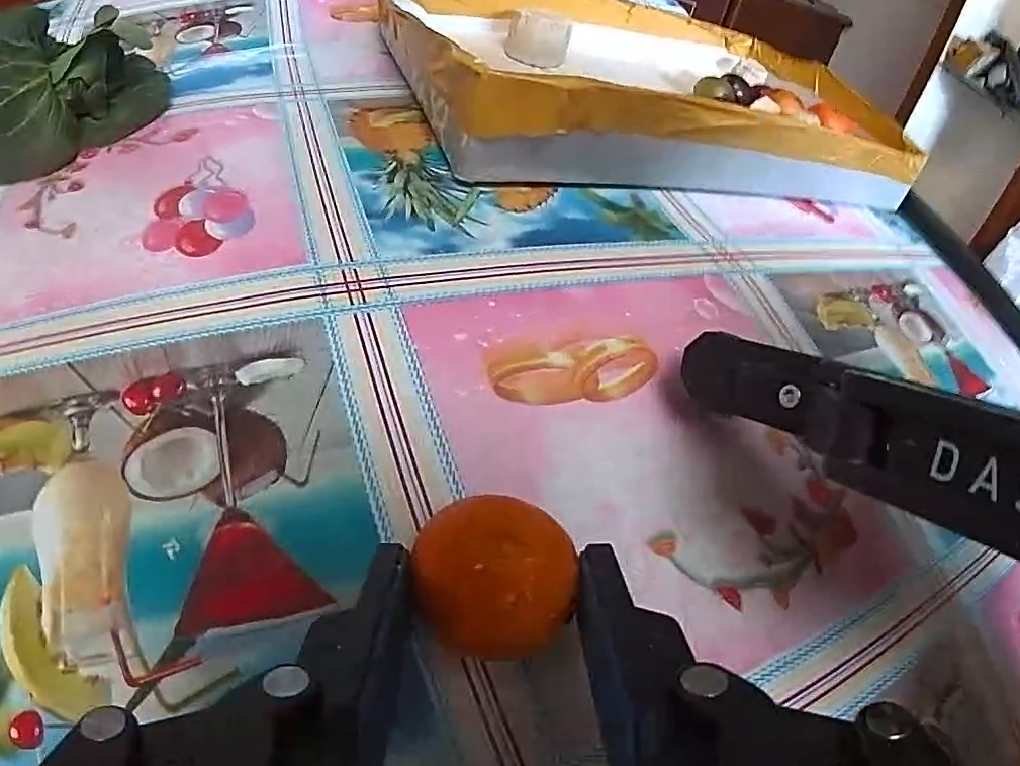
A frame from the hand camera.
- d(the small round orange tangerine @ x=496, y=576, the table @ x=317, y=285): 4 inches
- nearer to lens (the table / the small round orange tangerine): The small round orange tangerine
